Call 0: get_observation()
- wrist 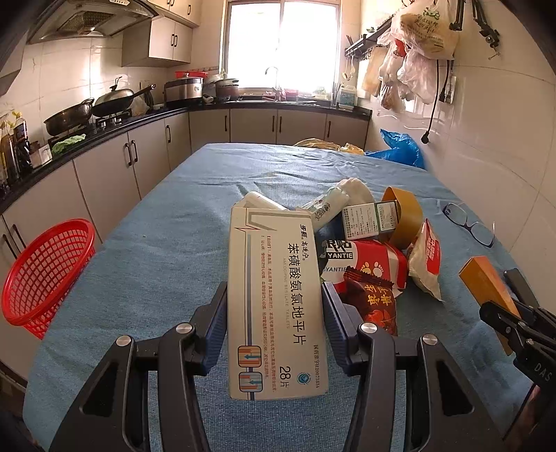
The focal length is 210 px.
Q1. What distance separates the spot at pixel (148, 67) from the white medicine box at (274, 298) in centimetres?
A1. Around 233 centimetres

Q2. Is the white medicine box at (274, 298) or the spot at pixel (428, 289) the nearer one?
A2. The white medicine box at (274, 298)

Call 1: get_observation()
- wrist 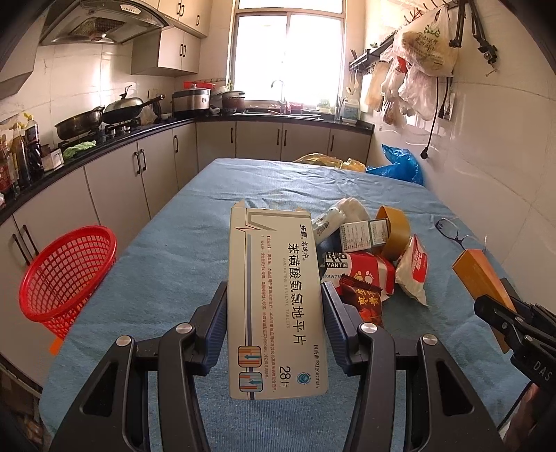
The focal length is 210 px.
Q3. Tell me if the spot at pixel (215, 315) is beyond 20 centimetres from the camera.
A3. No

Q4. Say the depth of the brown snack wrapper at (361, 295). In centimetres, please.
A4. Around 18 centimetres

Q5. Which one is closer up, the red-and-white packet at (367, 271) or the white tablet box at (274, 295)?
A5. The white tablet box

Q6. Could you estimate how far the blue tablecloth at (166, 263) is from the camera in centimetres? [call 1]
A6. Around 23 centimetres

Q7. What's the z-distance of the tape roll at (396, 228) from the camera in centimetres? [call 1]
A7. Around 23 centimetres

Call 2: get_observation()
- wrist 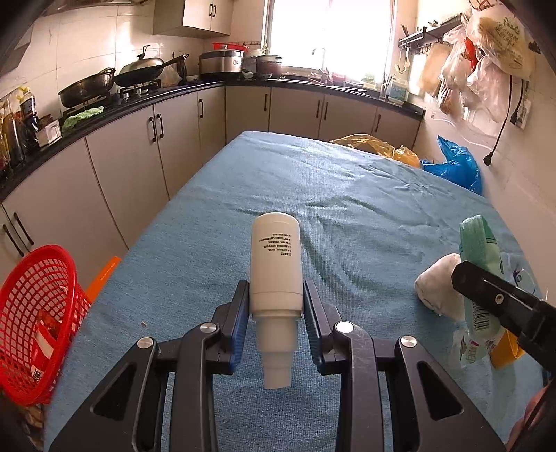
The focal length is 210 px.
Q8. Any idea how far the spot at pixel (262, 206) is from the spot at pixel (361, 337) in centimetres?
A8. Around 19 centimetres

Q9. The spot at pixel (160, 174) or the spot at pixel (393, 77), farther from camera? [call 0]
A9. The spot at pixel (160, 174)

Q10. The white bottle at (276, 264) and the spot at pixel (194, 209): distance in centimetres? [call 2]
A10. Around 15 centimetres

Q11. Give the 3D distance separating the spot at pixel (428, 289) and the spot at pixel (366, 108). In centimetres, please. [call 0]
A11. Around 172 centimetres

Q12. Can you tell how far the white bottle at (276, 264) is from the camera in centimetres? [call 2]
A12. Around 11 centimetres

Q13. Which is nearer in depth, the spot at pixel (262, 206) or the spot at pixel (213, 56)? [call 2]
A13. The spot at pixel (262, 206)

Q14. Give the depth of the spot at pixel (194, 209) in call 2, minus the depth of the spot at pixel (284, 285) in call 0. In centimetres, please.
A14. 12 centimetres

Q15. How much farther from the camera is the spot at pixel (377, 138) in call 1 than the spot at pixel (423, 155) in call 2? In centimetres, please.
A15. 27 centimetres

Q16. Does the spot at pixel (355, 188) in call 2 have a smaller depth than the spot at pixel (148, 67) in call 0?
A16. Yes

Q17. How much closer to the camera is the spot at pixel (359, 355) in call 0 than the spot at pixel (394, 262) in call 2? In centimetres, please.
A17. 13 centimetres

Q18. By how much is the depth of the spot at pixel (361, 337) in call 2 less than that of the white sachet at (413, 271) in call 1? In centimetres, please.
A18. 14 centimetres

